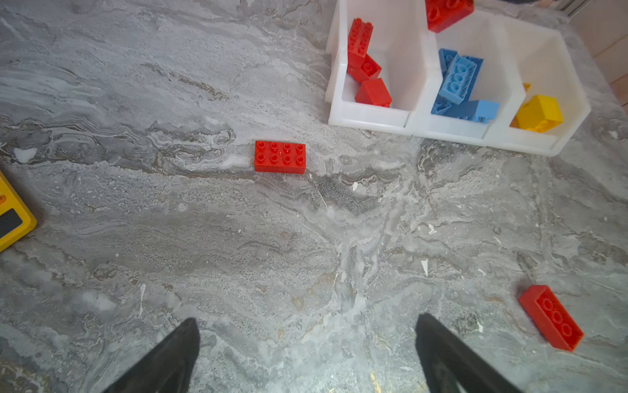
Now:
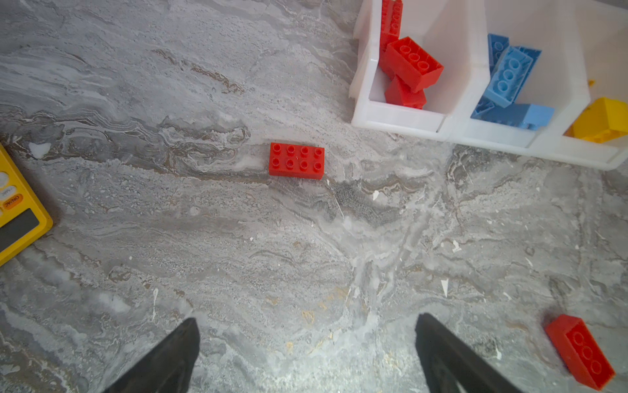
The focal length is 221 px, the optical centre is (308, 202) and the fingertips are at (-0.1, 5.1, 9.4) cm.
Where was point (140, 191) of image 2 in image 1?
[128, 190]
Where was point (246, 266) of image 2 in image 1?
[234, 257]
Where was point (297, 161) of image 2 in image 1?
[281, 156]
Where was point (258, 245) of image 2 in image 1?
[246, 237]
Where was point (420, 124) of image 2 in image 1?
[389, 121]
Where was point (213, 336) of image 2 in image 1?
[203, 329]
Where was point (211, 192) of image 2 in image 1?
[199, 189]
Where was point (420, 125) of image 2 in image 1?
[389, 121]
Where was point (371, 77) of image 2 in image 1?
[342, 79]
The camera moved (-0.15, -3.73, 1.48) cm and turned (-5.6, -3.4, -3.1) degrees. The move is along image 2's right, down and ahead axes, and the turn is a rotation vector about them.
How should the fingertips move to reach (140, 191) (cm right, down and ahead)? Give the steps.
Same point in image 1: (128, 190)
Lens distortion: small
With the camera's turn undone = (128, 190) rotated by (5.6, 3.4, 3.1) degrees = (148, 160)
Parallax in y = 160 - 191 = -31 px
Pixels from centre = 160 - 202 = -42 px
Depth = (focal length * move down - pixels from centre * move ahead) / parallax = (221 * (-3.73) - (-42) * 1.48) / (-31) = (-824.33 - (-62.16)) / (-31) = -762.17 / (-31) = 24.6 cm
Right of the camera = (x - centre x) * depth / focal length = (140 - 308) * 24.6 / 221 = -18.7 cm
Down from the camera = (y - centre y) * depth / focal length = (191 - 202) * 24.6 / 221 = -1.2 cm
Offset = (right, down, depth) - fingertips = (-18.7, -1.2, 24.6) - (-0.1, 5.1, 9.4) = (-18.6, -6.3, 15.2) cm
If I closed now, would that point be between the fingertips? no
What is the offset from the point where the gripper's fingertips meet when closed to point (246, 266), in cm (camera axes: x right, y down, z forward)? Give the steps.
Same point in image 1: (234, 257)
Lens distortion: small
With the camera's turn undone = (234, 257) rotated by (5.6, 3.4, 3.1) degrees = (247, 230)
Parallax in y = 230 - 266 = -36 px
Pixels from centre = 230 - 202 = 28 px
Depth = (focal length * move down - pixels from centre * move ahead) / parallax = (221 * (-3.73) - 28 * 1.48) / (-36) = (-824.33 - 41.44) / (-36) = -865.77 / (-36) = 24.0 cm
Right of the camera: about -6.7 cm
Down from the camera: about 6.5 cm
Offset = (right, down, depth) - fingertips = (-6.7, 6.5, 24.0) - (-0.1, 5.1, 9.4) = (-6.6, 1.4, 14.6) cm
If I closed now, would that point be between the fingertips? no
